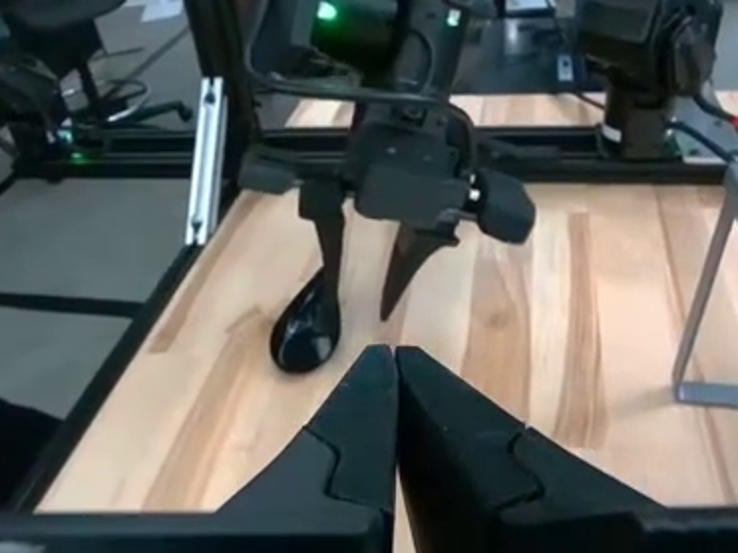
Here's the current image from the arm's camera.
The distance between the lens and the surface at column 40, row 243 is 219.9 centimetres.
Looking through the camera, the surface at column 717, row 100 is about 62.9 centimetres away.
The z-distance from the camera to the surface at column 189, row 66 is 315.0 centimetres.
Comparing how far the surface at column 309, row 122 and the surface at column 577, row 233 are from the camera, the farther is the surface at column 309, row 122.
